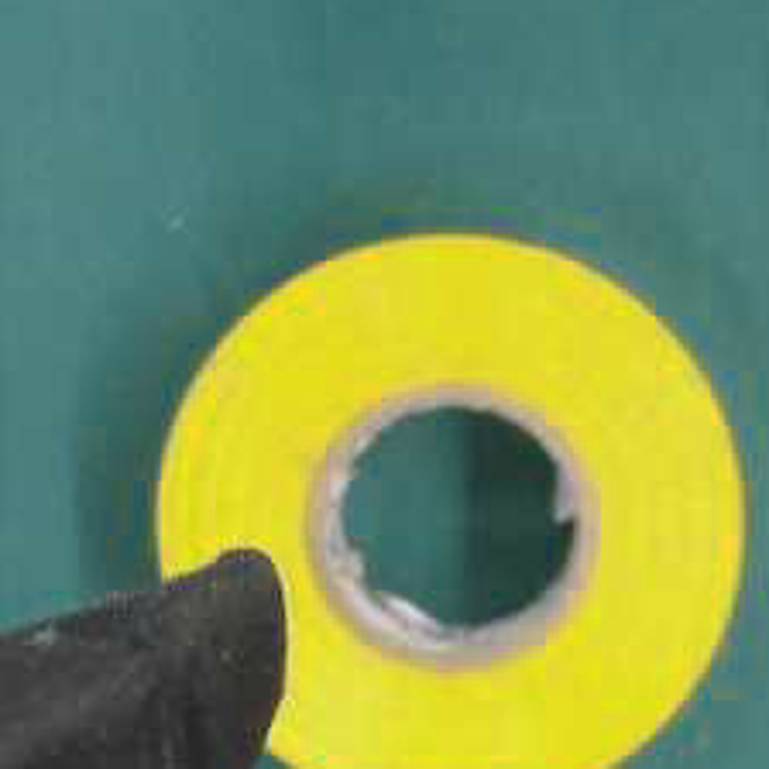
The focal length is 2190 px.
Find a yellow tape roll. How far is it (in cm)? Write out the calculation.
Position in the image: (417, 715)
Edge pixels: (309, 272), (611, 763)
Apparent size = sqrt((611 - 309)^2 + (763 - 272)^2) = 576 px
Physical size: about 7.4 cm
Distance = focal length * physical size / apparent size = 2190 * 7.4 / 576 = 28.1 cm
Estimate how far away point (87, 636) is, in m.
0.14
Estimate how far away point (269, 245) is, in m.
0.29
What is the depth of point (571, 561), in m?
0.28
